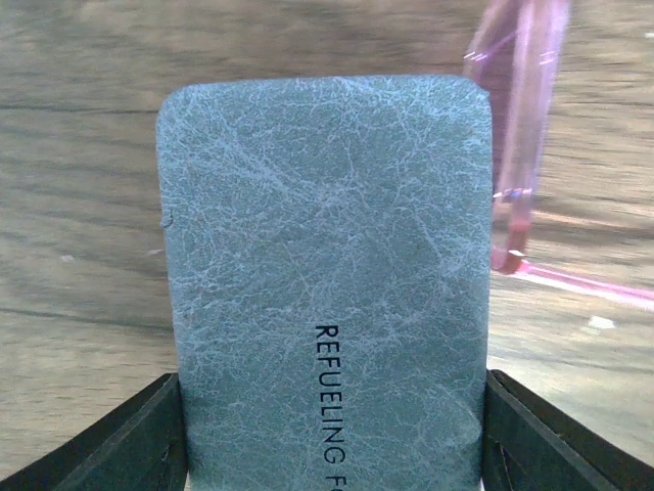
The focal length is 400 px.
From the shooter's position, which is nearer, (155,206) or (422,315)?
(422,315)

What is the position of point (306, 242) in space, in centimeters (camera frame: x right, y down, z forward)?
(-0.5, -0.1, 7.7)

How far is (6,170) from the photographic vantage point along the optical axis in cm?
11.2

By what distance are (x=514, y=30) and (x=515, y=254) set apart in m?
0.066

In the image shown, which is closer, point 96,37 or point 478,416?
point 478,416

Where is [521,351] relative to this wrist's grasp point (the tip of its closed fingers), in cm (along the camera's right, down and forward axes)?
(6.3, -0.1, 3.7)

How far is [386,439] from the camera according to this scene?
8.2cm

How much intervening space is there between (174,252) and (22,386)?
0.295ft

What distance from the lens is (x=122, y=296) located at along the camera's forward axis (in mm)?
120

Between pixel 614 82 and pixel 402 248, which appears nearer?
pixel 402 248

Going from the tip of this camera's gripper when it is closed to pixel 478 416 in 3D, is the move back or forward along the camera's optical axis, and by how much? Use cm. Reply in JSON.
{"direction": "back", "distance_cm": 2.8}

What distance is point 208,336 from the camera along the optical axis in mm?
81

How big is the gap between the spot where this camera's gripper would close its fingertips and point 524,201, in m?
0.082

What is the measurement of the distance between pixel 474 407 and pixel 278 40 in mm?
103

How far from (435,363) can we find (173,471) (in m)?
0.050

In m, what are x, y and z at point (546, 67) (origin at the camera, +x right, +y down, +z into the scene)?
(0.063, -0.053, 0.116)

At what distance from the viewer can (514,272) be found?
12.7 cm

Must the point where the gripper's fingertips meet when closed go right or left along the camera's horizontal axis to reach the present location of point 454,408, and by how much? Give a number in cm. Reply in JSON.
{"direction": "right", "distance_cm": 2.4}

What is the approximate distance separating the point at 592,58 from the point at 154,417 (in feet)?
0.474

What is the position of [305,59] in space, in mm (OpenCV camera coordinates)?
(-7, -53, 111)

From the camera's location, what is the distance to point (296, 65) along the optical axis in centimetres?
11.2

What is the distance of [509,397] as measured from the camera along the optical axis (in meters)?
0.073

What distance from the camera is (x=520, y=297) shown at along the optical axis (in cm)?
12.8

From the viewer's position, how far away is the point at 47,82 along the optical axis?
0.355ft

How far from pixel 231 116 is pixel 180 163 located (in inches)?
0.52
